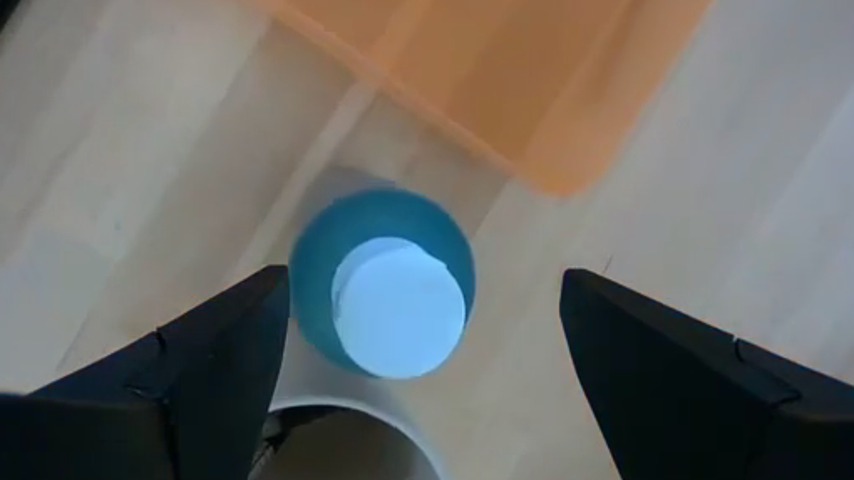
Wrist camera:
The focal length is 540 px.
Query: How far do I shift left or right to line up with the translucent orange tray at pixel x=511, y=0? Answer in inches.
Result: 2.3 in right
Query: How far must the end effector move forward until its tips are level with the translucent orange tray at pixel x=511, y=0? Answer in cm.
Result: 19.0 cm
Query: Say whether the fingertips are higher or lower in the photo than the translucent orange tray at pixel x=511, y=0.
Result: lower
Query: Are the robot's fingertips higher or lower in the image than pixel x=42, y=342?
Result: higher
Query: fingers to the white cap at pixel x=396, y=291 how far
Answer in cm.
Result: 0.6 cm
